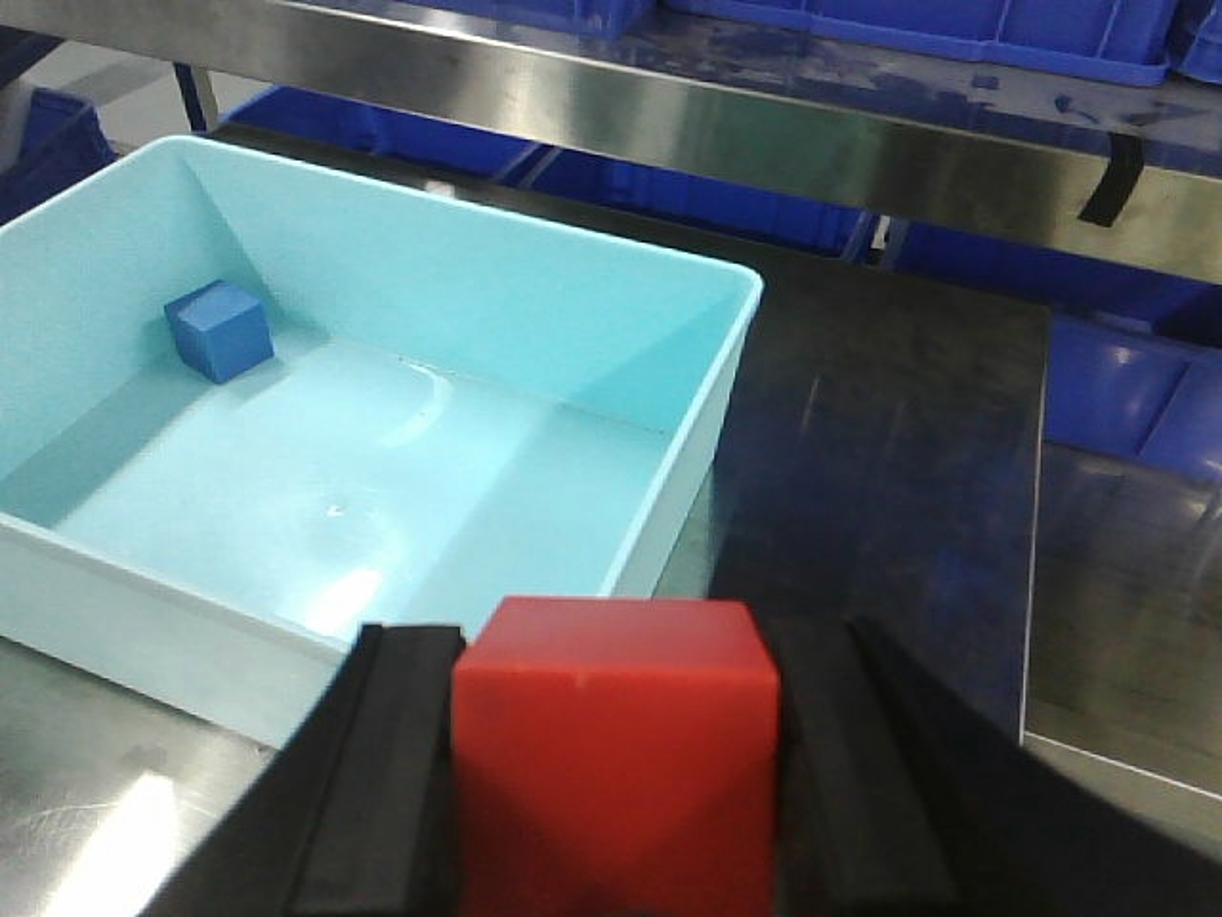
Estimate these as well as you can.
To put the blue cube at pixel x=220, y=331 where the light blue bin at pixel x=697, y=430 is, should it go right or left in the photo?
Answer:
right
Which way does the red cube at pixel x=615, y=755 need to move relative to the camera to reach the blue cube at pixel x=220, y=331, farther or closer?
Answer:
farther
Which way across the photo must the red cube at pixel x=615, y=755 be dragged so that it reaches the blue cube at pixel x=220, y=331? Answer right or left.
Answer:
left
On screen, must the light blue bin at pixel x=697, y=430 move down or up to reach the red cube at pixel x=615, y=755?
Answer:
down
